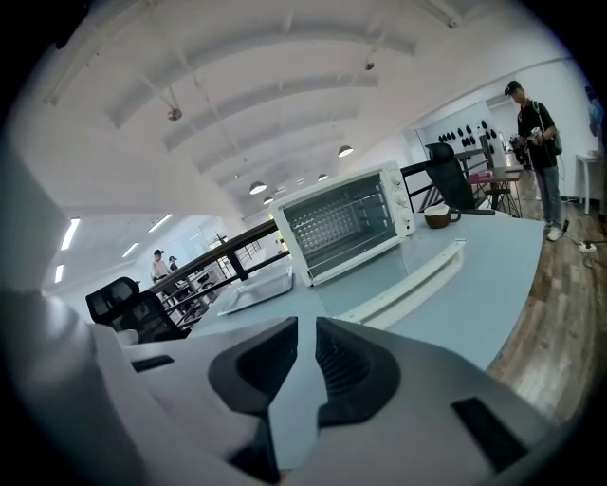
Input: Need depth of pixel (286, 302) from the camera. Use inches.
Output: ~16.5 inches.
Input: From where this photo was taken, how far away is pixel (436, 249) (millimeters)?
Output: ~324 millimeters.
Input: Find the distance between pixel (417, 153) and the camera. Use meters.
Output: ~3.430 meters.
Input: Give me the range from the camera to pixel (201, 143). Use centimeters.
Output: ~253.1 centimeters.
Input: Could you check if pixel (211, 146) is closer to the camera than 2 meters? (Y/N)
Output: N.
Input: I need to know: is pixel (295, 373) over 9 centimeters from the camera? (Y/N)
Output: Y.
